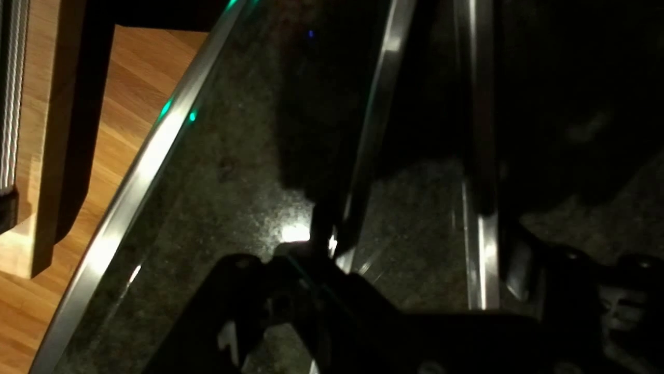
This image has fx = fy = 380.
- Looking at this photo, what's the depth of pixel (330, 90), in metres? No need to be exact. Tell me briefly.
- About 0.15 m from the camera.
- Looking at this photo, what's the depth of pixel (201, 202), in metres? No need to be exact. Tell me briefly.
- About 0.17 m from the camera.
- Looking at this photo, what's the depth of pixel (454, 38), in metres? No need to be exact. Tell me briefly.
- About 0.14 m from the camera.
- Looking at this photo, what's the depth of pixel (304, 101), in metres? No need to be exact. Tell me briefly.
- About 0.15 m from the camera.
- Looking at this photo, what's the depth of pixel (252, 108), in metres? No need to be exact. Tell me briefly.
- About 0.15 m from the camera.
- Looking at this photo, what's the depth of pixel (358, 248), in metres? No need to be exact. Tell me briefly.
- About 0.17 m from the camera.
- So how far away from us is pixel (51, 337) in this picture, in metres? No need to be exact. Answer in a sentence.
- It's about 0.26 m away.
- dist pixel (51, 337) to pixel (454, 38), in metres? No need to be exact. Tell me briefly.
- Straight line: 0.31 m.
